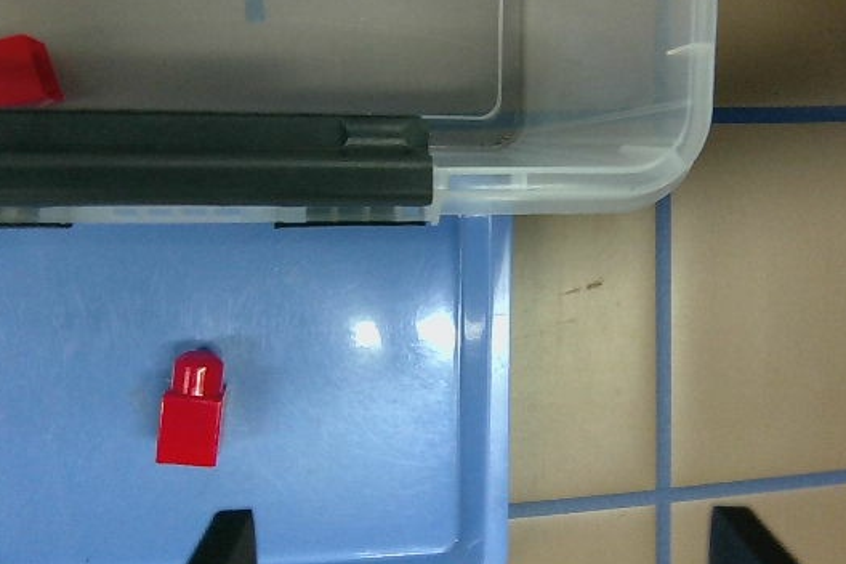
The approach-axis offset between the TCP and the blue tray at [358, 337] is 270 mm.
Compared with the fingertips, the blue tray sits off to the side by 54 mm left.
